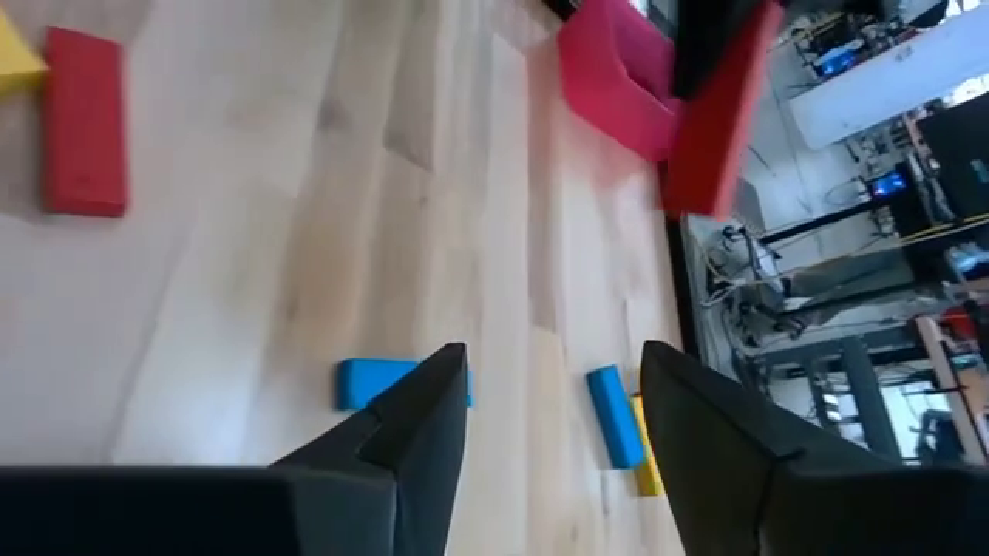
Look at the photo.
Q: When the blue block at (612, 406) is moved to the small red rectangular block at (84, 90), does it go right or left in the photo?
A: left
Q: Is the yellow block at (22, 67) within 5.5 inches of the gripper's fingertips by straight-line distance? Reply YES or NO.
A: NO
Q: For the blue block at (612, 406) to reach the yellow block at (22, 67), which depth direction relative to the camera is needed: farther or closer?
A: closer
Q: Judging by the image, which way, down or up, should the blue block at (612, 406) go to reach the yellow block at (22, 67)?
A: up
